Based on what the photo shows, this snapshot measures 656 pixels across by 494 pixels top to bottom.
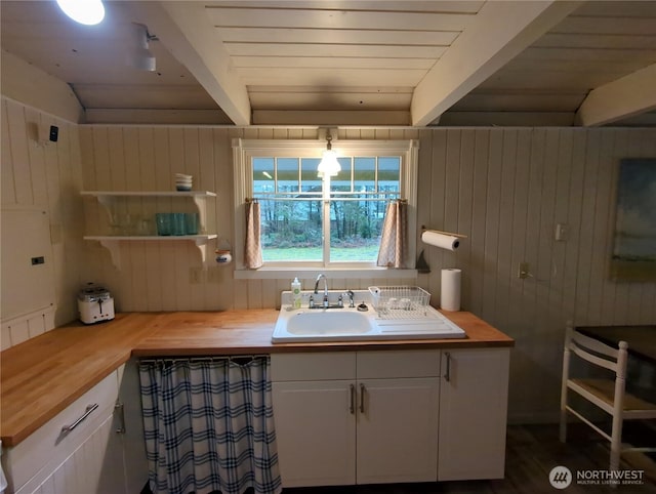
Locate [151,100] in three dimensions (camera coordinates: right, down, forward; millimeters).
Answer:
(-1133, -936, 2012)

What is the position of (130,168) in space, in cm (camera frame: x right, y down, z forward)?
(-129, -51, 206)

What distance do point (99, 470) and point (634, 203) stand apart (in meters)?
3.41

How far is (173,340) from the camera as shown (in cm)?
164

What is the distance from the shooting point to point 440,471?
1685mm

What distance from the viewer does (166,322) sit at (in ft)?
6.35

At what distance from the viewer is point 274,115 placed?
2.10m

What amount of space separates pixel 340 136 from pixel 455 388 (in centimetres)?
167

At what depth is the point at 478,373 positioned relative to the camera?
1654 millimetres

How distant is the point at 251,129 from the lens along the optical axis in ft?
6.88

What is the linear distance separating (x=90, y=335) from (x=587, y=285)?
3176 millimetres

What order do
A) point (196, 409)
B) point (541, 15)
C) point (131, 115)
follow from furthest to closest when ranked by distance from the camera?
point (131, 115), point (196, 409), point (541, 15)

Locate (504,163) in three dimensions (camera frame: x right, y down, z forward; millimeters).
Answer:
(1202, -568, 2135)

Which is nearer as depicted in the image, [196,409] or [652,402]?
[196,409]

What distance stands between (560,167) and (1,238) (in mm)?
3247

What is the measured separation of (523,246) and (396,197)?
37.3 inches

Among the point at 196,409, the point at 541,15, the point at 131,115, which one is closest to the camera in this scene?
the point at 541,15

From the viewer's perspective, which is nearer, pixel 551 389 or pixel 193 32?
pixel 193 32

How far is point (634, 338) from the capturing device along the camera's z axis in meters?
1.97

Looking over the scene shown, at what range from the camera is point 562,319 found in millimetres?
2240

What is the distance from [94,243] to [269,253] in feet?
3.69

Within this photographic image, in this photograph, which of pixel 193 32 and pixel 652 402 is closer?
pixel 193 32

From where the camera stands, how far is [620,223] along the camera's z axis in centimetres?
216
